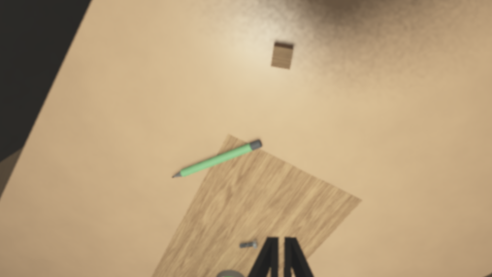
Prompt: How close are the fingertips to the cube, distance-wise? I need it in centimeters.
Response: 26.6 cm

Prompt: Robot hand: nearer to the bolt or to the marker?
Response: the marker

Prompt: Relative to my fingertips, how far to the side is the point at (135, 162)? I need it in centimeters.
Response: 21.1 cm left

